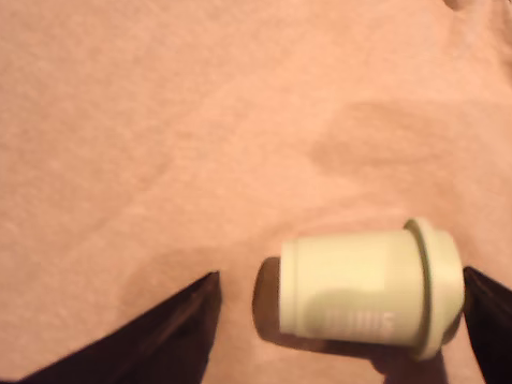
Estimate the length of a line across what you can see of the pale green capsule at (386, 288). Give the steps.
Real span ≈ 4.4 cm
Endpoints: (279, 288), (463, 288)
Span in the image = 463 - 279 = 184 px
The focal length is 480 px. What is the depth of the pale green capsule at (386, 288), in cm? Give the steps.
Distance from the camera = focal length · real span / span in the image = 480 · 4.4 / 184 = 11.5 cm
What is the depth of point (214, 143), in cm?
15.1
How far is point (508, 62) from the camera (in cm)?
19.9
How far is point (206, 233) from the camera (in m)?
0.137
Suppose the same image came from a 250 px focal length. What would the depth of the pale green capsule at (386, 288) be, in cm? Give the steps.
Distance from the camera = focal length · real span / span in the image = 250 · 4.4 / 184 = 6.0 cm
